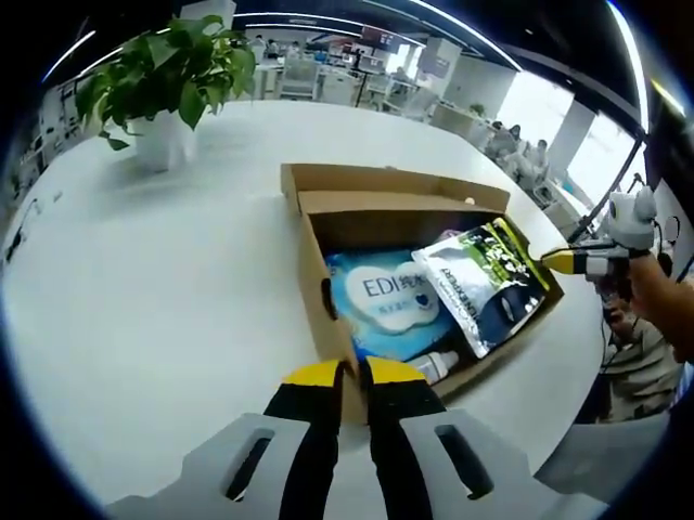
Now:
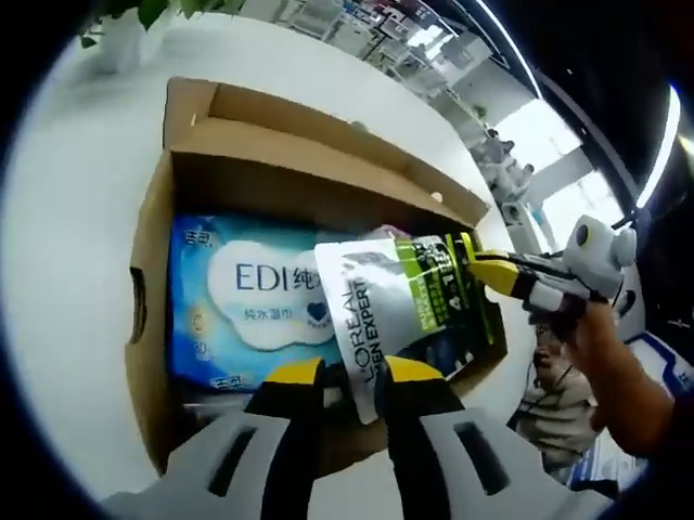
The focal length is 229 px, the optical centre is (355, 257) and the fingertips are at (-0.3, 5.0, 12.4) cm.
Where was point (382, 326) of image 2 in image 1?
[468, 292]
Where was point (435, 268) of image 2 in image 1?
[487, 247]
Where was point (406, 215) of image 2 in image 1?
[456, 219]
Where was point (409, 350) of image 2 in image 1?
[490, 302]
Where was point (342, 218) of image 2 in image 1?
[416, 233]
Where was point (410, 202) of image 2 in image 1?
[454, 209]
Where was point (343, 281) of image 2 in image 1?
[435, 270]
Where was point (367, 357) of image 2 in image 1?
[466, 313]
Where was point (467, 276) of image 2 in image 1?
[512, 247]
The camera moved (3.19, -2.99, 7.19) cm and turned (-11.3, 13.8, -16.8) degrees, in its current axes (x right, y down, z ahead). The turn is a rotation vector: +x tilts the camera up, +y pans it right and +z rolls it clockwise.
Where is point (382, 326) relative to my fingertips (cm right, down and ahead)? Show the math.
Match in image 1: (468, 292)
Lens distortion: too large to triangulate
Depth by eye ≈ 14.2 cm
Right of the camera = (x - centre x) * depth / focal length = (382 - 355) * 14.2 / 229 = 1.7 cm
Down from the camera = (y - centre y) * depth / focal length = (326 - 257) * 14.2 / 229 = 4.3 cm
From the fingertips = (right, down, depth) - fingertips = (1.7, 4.3, 14.2) - (-0.3, 5.0, 12.4) = (2.0, -0.7, 1.8) cm
Between the fingers? no
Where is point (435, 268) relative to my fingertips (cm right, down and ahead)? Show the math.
Match in image 1: (487, 247)
Lens distortion: too large to triangulate
Depth by eye ≈ 18.1 cm
Right of the camera ≈ 6.6 cm
Down from the camera ≈ 0.8 cm
From the fingertips = (right, down, depth) - fingertips = (6.6, 0.8, 18.1) - (-0.3, 5.0, 12.4) = (6.9, -4.2, 5.7) cm
Between the fingers? no
